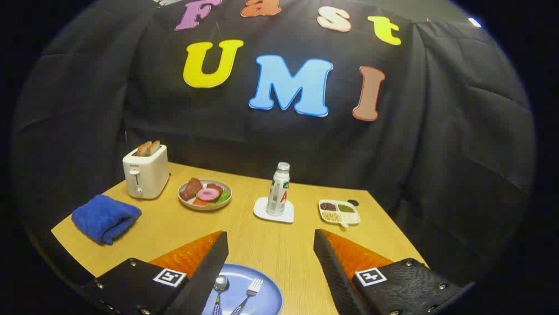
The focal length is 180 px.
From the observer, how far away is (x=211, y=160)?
892 mm

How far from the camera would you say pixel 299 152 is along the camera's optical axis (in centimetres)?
85.2

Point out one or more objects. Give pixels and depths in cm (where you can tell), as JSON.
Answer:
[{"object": "fork", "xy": [244, 303]}, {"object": "spoon", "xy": [218, 298]}, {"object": "wooden table", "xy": [270, 242], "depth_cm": 45.1}, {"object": "blue plate", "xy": [266, 309]}]

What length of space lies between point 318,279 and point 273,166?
24.93 inches

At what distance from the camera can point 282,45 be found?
703mm

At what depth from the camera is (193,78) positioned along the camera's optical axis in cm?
77.3

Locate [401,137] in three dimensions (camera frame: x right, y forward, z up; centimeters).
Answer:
(61.8, 76.3, 12.0)

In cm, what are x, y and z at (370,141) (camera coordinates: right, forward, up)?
(44.7, 80.7, 9.3)

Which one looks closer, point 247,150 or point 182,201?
point 182,201

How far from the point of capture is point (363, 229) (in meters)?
0.545

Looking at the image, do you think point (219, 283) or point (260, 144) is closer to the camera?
point (219, 283)

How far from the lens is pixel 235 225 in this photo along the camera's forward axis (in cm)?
50.2

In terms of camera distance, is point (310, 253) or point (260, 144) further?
point (260, 144)

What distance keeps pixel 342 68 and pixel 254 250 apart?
2.909ft

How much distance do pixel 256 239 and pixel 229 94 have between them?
2.344 feet

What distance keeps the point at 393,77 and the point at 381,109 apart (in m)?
0.217

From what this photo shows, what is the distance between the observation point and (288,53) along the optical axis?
2.340 feet

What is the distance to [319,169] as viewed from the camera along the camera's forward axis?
0.872 metres
